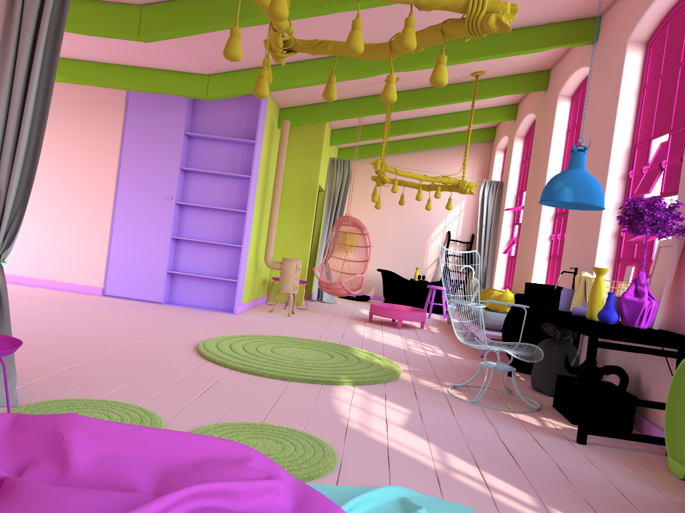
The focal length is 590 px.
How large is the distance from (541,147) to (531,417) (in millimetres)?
5332

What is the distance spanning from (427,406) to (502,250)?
22.9 ft

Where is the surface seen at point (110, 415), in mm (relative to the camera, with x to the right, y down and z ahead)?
(-1264, 826, 3225)

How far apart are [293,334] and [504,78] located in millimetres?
5078

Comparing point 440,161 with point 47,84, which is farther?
point 440,161

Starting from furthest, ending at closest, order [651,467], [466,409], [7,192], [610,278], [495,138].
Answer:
[495,138], [610,278], [466,409], [651,467], [7,192]

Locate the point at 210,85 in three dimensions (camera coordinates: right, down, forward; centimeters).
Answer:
(-158, -213, 711)

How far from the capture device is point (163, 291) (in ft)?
26.3

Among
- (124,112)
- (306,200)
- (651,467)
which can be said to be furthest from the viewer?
(306,200)

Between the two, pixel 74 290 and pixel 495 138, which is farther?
pixel 495 138

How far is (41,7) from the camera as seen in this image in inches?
138

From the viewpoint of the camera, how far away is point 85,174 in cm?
805

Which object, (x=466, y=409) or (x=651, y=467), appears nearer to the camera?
(x=651, y=467)

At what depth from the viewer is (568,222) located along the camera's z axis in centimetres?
702

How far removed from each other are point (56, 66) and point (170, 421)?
213 cm

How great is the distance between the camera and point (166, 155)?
7956 mm

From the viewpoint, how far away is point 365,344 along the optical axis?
696 centimetres

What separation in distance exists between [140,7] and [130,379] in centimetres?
317

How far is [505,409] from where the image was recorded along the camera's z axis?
4.62m

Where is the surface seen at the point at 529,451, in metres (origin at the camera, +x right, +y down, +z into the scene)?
(1.16, 1.16, 3.67)

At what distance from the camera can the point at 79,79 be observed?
7.21 meters

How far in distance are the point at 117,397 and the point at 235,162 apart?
16.5ft

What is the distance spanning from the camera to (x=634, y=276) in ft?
18.2
